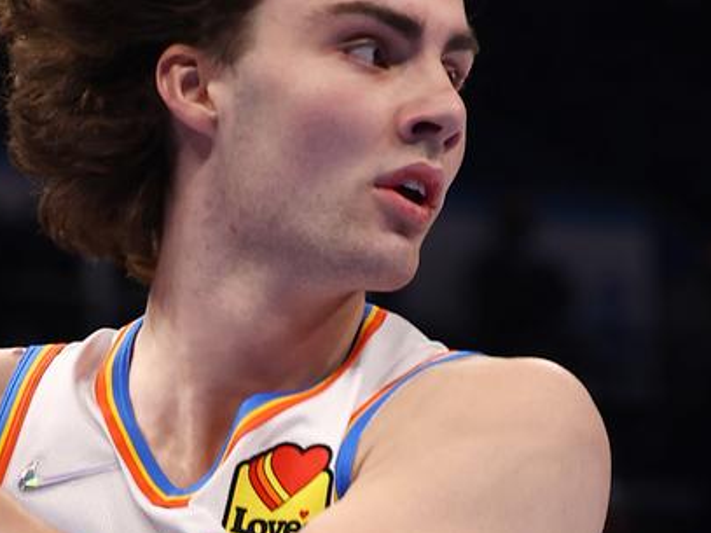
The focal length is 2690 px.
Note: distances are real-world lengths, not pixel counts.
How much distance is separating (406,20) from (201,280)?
45 centimetres

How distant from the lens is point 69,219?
12.4 feet

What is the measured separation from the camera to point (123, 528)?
10.9ft

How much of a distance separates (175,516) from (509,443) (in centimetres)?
44

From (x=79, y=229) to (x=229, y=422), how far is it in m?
0.50

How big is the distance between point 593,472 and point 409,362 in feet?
1.03

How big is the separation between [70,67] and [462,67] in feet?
1.93

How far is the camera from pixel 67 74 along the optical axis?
146 inches

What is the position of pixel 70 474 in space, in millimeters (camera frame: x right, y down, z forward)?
(-359, 262, 3379)

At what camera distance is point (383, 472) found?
10.1ft

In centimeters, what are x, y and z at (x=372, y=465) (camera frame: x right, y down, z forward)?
(2, 23, 314)

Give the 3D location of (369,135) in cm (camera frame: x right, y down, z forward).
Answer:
(2, -16, 324)

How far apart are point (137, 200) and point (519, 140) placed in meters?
16.5

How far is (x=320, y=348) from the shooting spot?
346 cm

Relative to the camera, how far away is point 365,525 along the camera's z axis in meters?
2.95

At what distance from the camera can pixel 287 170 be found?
331 cm

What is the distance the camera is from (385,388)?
11.0ft

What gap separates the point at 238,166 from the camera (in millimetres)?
3390
